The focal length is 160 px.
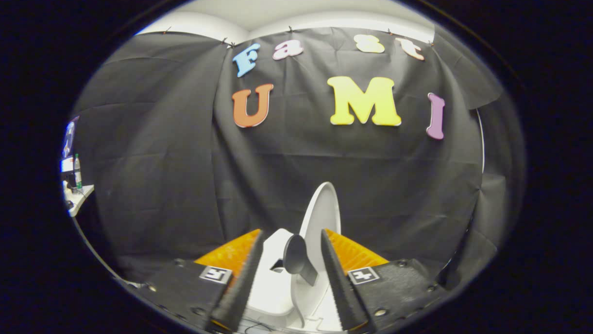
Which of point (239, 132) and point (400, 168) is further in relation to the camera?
point (239, 132)

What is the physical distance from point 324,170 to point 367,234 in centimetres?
56.0

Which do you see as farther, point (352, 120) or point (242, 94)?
point (242, 94)

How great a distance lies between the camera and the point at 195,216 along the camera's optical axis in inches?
38.49

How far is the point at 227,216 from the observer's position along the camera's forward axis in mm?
1136

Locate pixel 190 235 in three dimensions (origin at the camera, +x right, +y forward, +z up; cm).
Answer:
(-88.8, 95.2, -64.4)

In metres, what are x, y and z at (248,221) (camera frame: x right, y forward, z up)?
(-0.392, 1.162, -0.506)

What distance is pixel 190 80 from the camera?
0.74 meters

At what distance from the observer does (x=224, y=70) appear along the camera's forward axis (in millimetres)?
865

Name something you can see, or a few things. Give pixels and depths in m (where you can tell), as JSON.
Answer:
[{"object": "black cloth wall", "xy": [175, 187], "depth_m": 0.851}, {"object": "green-capped bottle", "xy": [77, 170]}, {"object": "small white toilet", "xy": [272, 280]}, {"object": "dark cone-shaped knob", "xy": [297, 258]}]

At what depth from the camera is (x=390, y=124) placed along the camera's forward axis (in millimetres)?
686

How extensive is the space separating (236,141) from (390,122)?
953 mm

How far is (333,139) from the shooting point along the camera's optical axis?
0.82m

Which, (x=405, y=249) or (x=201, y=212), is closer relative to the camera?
(x=405, y=249)

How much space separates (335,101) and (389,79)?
375mm

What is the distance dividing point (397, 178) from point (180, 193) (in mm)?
1408

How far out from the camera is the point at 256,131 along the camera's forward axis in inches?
37.72

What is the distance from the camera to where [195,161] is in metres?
0.93
